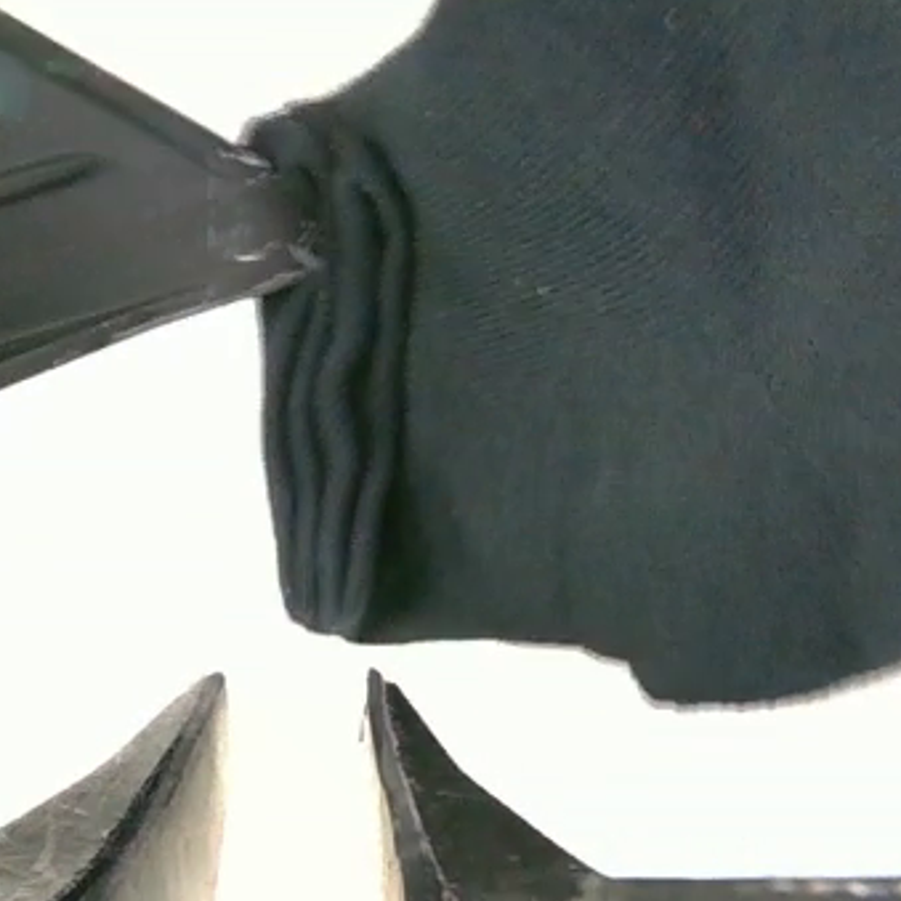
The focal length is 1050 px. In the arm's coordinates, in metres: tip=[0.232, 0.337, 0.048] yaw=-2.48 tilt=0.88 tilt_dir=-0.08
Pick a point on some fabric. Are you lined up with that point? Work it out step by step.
Fabric: at (737, 283)
Going straight down, the gripper lands at: (388, 661)
Offset right in the picture ≈ 0.048 m
Offset up in the picture ≈ 0.059 m
Picture right, in the arm's axes = (cos(yaw), sin(yaw)) = (cos(-2.48), sin(-2.48)) = (-0.789, -0.614)
Picture up, in the arm's axes = (-sin(yaw), cos(yaw)) = (0.614, -0.789)
Move = offset right × picture right + offset up × picture up = 0.048 × (-0.789, -0.614) + 0.059 × (0.614, -0.789) = (-0.002, -0.076) m
New position = tip + move = (0.232, 0.337) + (-0.002, -0.076) = (0.230, 0.261) m
Distance to move = √((-0.002)² + (-0.076)²) = 0.076 m
Lined up (within 0.02 m)? 0.076 ≥ 0.02, so no
